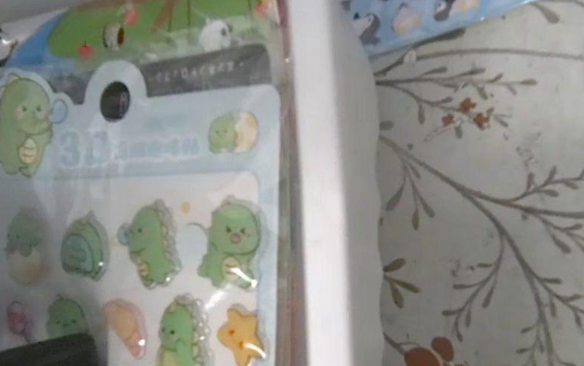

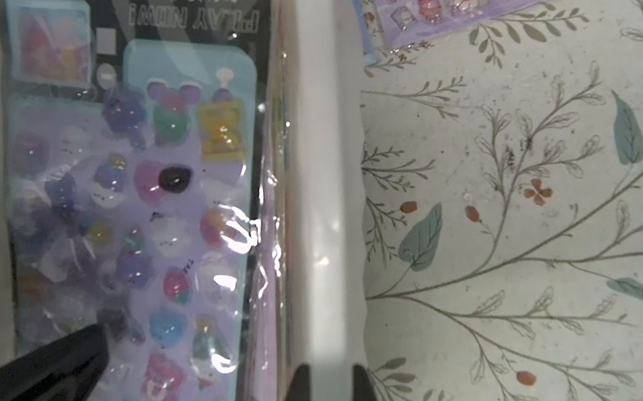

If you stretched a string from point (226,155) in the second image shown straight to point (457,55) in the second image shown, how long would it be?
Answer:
16.1 cm
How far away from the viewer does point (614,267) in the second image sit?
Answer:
19.4 cm
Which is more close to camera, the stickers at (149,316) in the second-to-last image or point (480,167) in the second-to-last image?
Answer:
the stickers at (149,316) in the second-to-last image
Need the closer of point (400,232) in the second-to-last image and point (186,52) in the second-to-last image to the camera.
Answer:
point (186,52) in the second-to-last image
